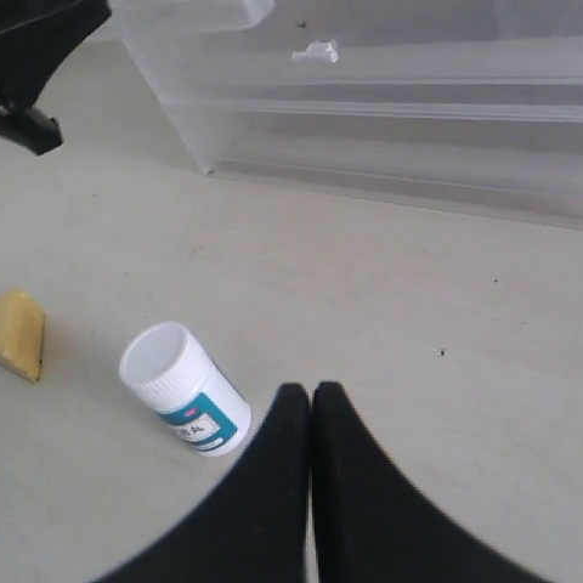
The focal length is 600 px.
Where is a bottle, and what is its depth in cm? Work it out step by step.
Pixel: (185, 389)
Opposite edges: (160, 418), (215, 363)
Size in the image = sqrt((215 - 160)^2 + (418 - 363)^2) = 78 px
Real size ≈ 3.4 cm
Distance = focal length * real size / size in the image = 600 * 3.4 / 78 = 26.2 cm
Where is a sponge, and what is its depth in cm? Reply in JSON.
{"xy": [7, 330], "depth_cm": 40.7}
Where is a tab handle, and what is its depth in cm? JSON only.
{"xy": [316, 52], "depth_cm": 34.5}
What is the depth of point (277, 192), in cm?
46.2
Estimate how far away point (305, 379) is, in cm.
32.5
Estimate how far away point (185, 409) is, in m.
0.27
